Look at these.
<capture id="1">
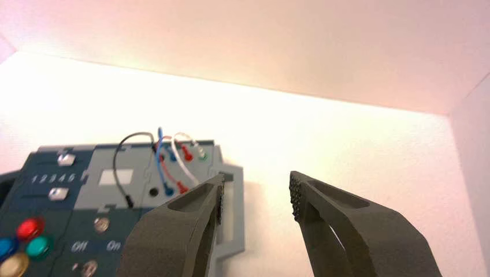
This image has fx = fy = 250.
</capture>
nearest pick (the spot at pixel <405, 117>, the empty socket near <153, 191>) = the empty socket near <153, 191>
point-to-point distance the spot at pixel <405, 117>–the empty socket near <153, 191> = 50 cm
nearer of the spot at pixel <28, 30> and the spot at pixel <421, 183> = the spot at pixel <421, 183>
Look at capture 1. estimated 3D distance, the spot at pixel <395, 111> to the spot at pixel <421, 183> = 16 cm
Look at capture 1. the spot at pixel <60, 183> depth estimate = 37 cm
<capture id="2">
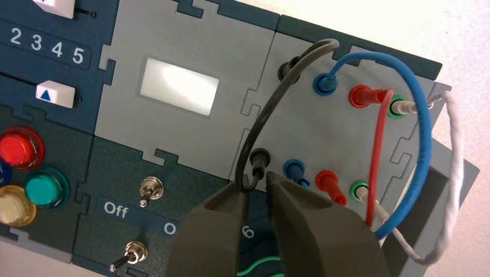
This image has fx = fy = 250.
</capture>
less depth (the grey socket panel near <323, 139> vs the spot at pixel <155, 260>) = the grey socket panel near <323, 139>
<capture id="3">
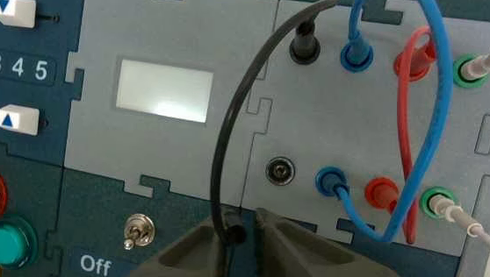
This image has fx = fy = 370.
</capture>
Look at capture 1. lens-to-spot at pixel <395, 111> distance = 52 cm
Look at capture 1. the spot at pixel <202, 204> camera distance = 9 cm
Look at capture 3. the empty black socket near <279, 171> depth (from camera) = 18 cm
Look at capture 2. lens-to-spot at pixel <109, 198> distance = 18 cm
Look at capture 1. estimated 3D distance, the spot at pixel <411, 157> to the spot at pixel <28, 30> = 91 cm
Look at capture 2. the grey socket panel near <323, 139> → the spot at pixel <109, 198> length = 16 cm
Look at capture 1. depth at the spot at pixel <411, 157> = 45 cm
